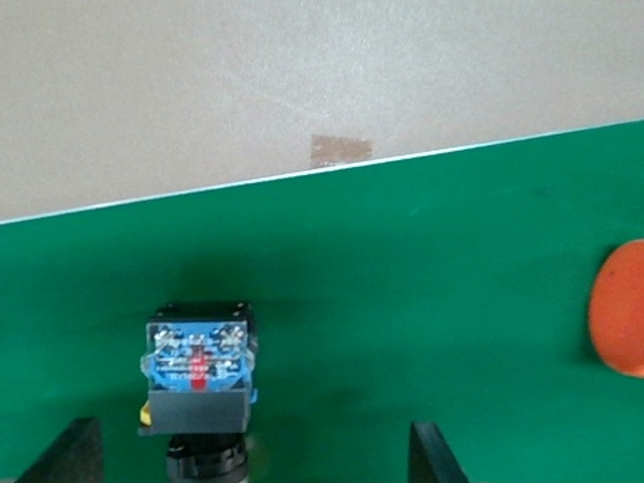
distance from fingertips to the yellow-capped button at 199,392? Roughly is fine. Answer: 29 mm
